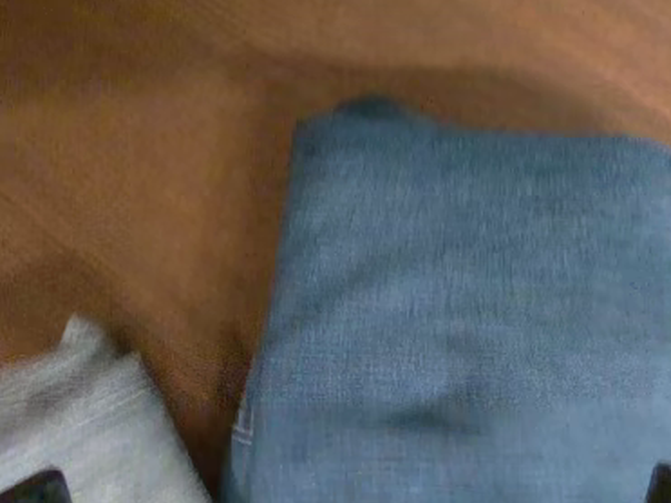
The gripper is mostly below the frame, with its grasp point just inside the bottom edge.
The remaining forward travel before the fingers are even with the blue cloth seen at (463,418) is 10.5 centimetres.
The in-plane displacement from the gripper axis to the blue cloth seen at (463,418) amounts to 3.8 centimetres right and 6.7 centimetres down.
